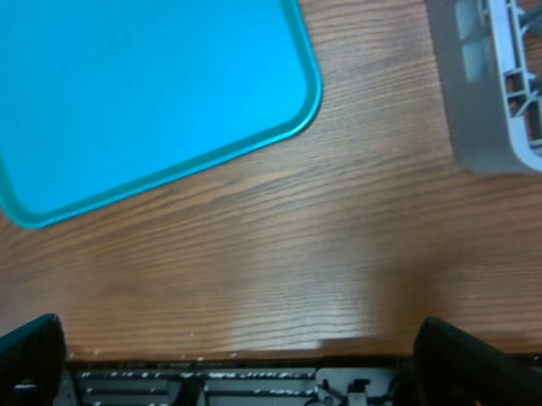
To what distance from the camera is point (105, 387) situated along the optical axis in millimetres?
433

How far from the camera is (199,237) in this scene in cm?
40.4

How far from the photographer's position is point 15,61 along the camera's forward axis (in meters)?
0.417

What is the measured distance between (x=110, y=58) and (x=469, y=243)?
1.368 feet

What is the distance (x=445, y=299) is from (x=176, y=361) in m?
0.303

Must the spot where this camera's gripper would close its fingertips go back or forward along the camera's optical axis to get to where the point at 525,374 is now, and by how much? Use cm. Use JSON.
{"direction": "back", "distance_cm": 2.7}

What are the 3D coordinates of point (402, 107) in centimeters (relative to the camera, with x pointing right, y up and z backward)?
(12.2, 8.9, -35.1)

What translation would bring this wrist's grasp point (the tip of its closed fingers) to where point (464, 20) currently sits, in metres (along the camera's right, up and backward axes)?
(0.147, 0.166, -0.179)

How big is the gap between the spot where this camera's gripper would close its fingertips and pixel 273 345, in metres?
0.334

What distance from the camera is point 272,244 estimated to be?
0.390 metres

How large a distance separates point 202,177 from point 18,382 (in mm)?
329

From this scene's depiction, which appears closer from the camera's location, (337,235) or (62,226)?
(337,235)

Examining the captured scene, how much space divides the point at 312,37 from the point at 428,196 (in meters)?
0.188

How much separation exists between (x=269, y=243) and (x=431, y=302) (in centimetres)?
16.8

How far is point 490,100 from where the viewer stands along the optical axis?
26.0 cm

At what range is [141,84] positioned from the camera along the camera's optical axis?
392 millimetres

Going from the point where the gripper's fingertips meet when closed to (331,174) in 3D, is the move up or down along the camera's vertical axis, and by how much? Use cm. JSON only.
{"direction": "up", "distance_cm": 6.3}

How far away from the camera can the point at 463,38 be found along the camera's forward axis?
281 mm

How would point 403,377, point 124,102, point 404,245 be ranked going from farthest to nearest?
point 124,102
point 404,245
point 403,377

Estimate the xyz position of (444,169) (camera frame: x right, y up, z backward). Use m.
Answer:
(0.159, 0.031, -0.352)

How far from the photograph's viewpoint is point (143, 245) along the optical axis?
0.418 meters

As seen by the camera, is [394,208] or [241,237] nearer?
[394,208]

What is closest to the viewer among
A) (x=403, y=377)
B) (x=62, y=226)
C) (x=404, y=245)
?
(x=403, y=377)

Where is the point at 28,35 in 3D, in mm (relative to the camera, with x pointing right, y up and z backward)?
(-289, 201, -409)

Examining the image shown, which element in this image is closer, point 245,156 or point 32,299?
point 245,156

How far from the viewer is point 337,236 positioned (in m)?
0.377

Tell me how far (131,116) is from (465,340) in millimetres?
395
